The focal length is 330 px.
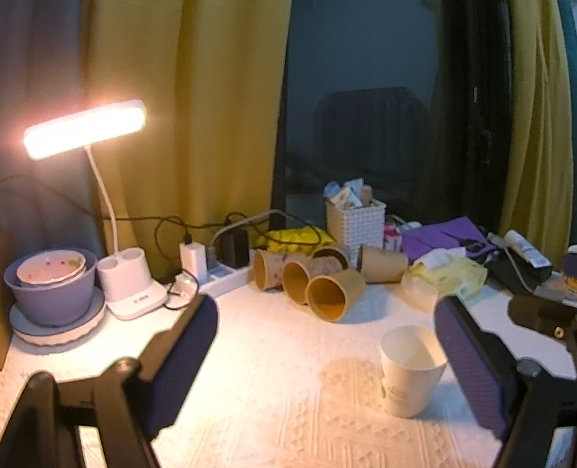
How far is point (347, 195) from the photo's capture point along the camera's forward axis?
2.104ft

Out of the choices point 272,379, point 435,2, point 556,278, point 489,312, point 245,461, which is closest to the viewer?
point 245,461

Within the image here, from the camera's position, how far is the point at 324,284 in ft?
1.589

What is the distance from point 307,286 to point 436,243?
0.326 metres

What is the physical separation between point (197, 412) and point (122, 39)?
50.3 cm

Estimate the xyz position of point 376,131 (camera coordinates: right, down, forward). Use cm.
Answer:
(25.6, -29.9, 90.5)

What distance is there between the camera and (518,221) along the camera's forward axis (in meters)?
0.984

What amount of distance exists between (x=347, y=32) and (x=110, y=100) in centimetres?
65.3

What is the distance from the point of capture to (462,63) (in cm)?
97.5

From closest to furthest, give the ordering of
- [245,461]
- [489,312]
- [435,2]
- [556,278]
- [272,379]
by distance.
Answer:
[245,461] < [272,379] < [489,312] < [556,278] < [435,2]

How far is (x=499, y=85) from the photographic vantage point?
90.9cm

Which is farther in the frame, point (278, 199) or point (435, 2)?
point (435, 2)

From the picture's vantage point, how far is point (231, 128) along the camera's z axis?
21.14 inches

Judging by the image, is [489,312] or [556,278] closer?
[489,312]

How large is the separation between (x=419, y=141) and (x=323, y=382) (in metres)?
0.959

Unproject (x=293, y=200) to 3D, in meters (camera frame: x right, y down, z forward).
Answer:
(0.010, -0.075, 0.750)

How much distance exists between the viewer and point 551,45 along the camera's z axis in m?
0.759

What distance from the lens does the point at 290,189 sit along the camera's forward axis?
734 millimetres

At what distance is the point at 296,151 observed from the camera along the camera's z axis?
72.9 cm

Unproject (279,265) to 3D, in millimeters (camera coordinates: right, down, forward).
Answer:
(-16, 52, 545)

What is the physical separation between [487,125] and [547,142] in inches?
9.42

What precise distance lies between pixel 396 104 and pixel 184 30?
2.347ft

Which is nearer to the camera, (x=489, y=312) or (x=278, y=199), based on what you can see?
(x=489, y=312)
